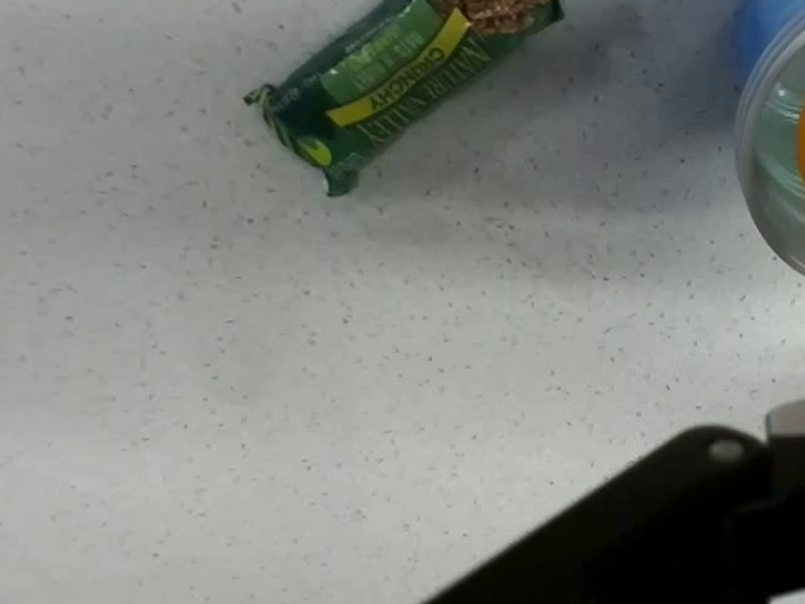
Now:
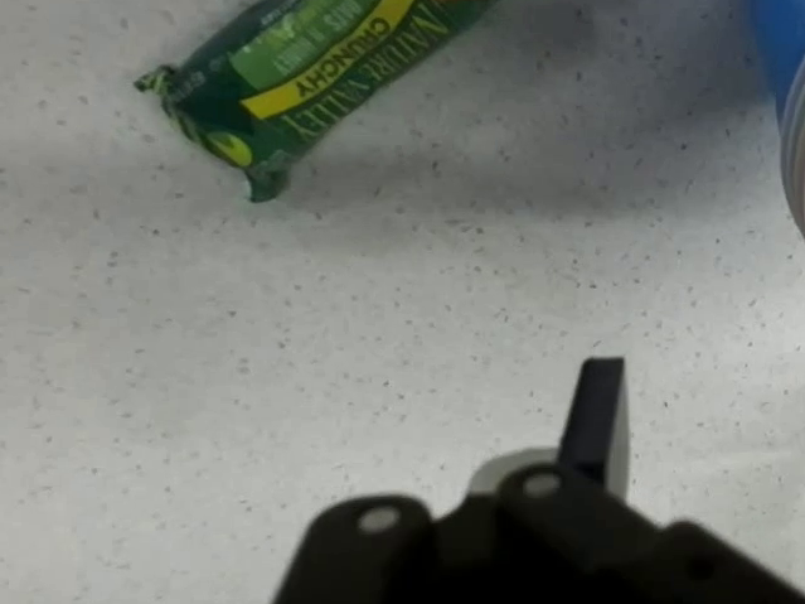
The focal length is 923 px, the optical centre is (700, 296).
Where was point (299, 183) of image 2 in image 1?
[366, 182]
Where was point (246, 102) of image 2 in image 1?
[330, 113]
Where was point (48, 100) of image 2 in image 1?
[175, 110]
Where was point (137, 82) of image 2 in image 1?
[246, 97]
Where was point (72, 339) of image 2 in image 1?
[177, 309]
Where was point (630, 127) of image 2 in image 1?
[638, 143]
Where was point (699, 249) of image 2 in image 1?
[696, 248]
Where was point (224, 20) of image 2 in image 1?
[316, 49]
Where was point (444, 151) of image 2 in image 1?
[484, 159]
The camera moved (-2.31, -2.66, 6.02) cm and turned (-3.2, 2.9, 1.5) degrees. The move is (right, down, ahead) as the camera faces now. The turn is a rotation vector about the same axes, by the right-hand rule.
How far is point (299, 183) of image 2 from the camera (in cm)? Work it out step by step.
Same point in image 1: (366, 182)
Lens distortion: small
Without the rotation = (366, 182) rotated by (3.2, -2.9, -1.5) degrees = (305, 136)
Disparity in y = 136 - 183 = -47 px
Pixels from centre = 136 - 296 = -160 px
Depth = (focal length × move down - pixels from centre × move ahead) / disparity = (923 × (-2.66) - (-160) × 6.02) / (-47) = (-2455.18 - (-963.2)) / (-47) = -1491.98 / (-47) = 31.7 cm
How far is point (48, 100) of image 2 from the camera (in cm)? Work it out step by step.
Same point in image 1: (175, 110)
Lens distortion: small
Without the rotation = (175, 110) rotated by (3.2, -2.9, -1.5) degrees = (98, 64)
Disparity in x = 98 - 48 = 50 px
Pixels from centre = 98 - 700 = -602 px
Depth = (focal length × move right - pixels from centre × move ahead) / disparity = (923 × (-2.31) - (-602) × 6.02) / 50 = (-2132.13 - (-3624.04)) / 50 = 1491.91 / 50 = 29.8 cm
